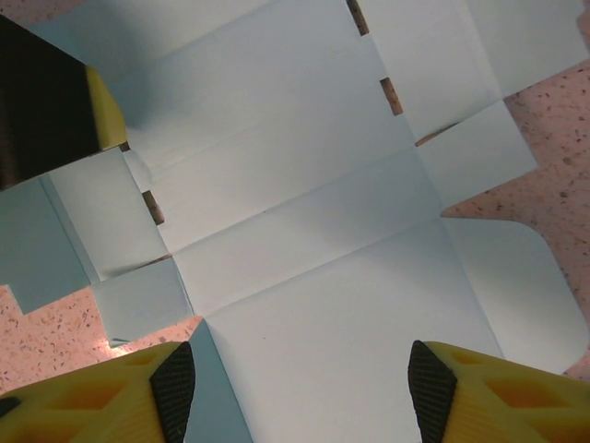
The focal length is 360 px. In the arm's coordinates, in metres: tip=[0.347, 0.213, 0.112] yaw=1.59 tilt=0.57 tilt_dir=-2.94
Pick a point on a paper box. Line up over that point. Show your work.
Paper box: at (318, 260)
Spot straight below the gripper: (323, 307)
Error right in the image ≈ -0.003 m
Error up in the image ≈ 0.025 m
Image right, in the arm's axes = (cos(yaw), sin(yaw)) = (cos(1.59), sin(1.59)) = (-0.019, 1.000)
Image up, in the arm's axes = (-sin(yaw), cos(yaw)) = (-1.000, -0.019)
Move = error right · image right + error up · image up = -0.003 · (-0.019, 1.000) + 0.025 · (-1.000, -0.019) = (-0.025, -0.003) m
Target = tip + move = (0.347, 0.213) + (-0.025, -0.003) = (0.322, 0.210) m
Distance to move = √((-0.025)² + (-0.003)²) = 0.025 m
Lined up to begin with (within 0.02 m)? 0.025 ≥ 0.02, so no
